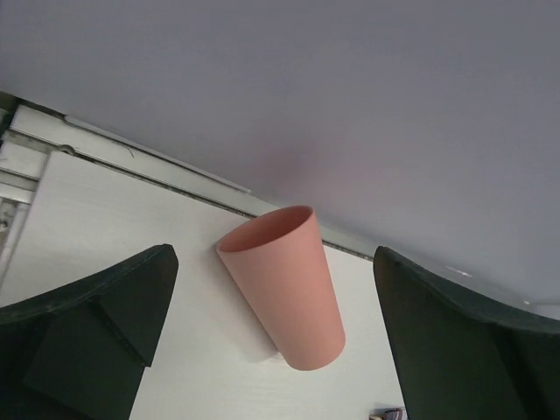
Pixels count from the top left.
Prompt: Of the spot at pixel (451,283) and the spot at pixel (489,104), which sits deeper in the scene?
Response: The spot at pixel (489,104)

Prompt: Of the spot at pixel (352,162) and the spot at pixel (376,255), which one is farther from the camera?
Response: The spot at pixel (352,162)

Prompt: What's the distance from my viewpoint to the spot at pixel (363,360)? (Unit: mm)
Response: 408 mm

